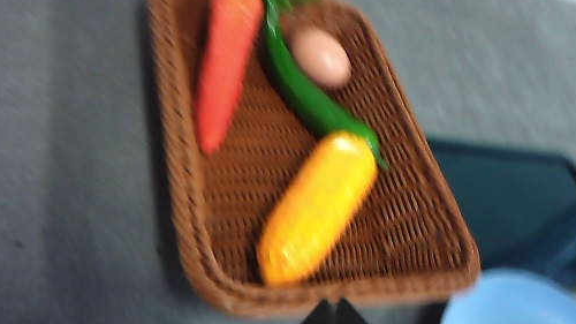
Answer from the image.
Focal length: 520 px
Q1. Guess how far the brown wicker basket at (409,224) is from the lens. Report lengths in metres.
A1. 0.385

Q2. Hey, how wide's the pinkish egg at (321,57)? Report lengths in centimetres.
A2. 4.1

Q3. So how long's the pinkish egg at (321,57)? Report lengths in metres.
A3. 0.064

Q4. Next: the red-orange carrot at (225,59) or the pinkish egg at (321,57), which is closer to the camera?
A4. red-orange carrot

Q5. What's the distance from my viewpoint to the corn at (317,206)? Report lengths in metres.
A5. 0.332

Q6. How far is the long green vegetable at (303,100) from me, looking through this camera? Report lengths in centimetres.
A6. 42.3

